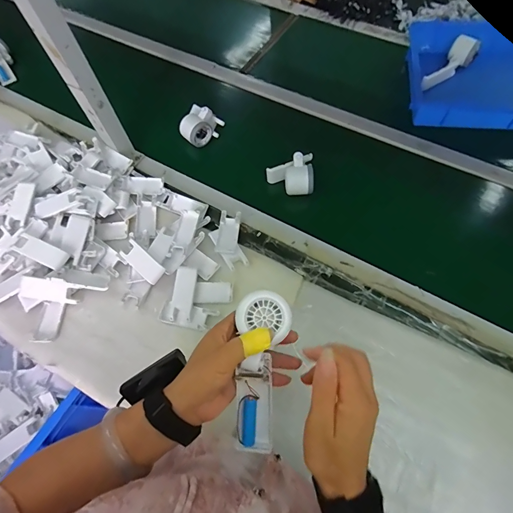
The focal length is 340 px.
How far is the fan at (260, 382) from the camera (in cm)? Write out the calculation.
Edge pixels: (263, 290), (263, 453)
True size ≈ 17.2 cm
Size in the image = 453 - 290 = 163 px
Distance = focal length · true size / size in the image = 340 · 17.2 / 163 = 35.9 cm
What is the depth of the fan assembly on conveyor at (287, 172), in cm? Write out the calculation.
Edge pixels: (265, 173), (313, 173)
True size ≈ 9.9 cm
Size in the image = 313 - 265 = 48 px
Distance = focal length · true size / size in the image = 340 · 9.9 / 48 = 70.1 cm
